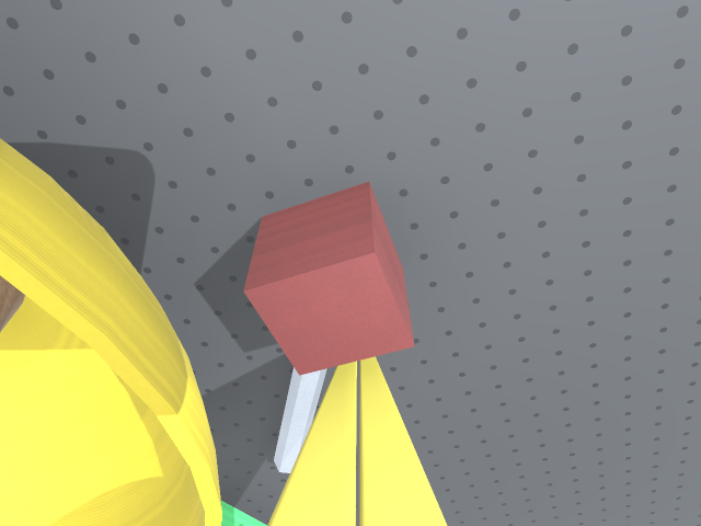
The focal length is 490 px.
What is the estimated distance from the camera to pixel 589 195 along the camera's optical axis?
11.4 centimetres

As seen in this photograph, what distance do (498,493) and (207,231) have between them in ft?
0.52

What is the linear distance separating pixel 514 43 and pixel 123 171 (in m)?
0.09

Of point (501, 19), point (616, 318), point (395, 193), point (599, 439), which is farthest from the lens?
point (599, 439)

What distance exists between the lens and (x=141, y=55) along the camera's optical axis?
95 mm

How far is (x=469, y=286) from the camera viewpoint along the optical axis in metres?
0.13

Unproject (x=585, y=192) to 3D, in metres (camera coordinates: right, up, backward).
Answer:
(0.054, 0.016, -0.114)

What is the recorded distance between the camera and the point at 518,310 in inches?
5.39

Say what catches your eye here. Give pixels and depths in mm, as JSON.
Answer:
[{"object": "block", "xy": [330, 282], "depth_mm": 95}]

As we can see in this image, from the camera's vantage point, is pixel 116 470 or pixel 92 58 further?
pixel 116 470

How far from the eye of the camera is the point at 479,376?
154 millimetres

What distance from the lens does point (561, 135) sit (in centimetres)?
10.5

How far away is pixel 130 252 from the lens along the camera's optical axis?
0.12 m

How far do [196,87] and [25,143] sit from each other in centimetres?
4.1

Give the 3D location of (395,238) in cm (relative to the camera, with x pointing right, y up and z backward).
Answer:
(1.1, 0.6, -12.1)

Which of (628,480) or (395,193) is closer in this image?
(395,193)

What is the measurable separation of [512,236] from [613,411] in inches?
3.42

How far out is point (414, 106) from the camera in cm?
10.1
